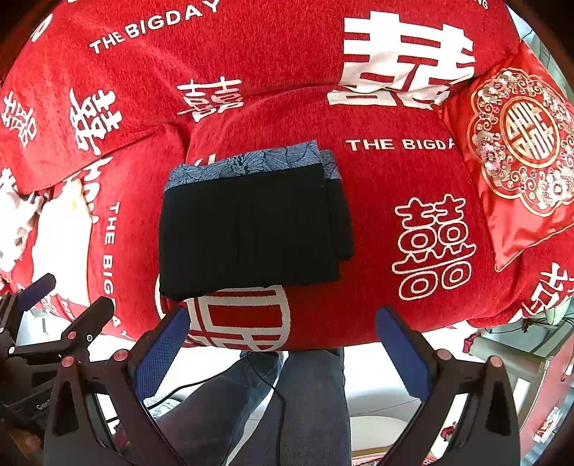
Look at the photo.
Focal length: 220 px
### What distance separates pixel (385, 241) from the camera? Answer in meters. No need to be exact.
I'd estimate 0.32 m.

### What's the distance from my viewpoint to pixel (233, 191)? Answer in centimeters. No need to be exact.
It's 29 cm away.

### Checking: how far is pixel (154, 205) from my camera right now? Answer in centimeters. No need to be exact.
Looks like 40 cm.

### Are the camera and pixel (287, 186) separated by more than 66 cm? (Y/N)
N

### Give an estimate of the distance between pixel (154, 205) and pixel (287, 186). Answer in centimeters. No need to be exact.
Somewhere around 30 cm.

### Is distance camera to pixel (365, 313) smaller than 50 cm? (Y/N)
Y

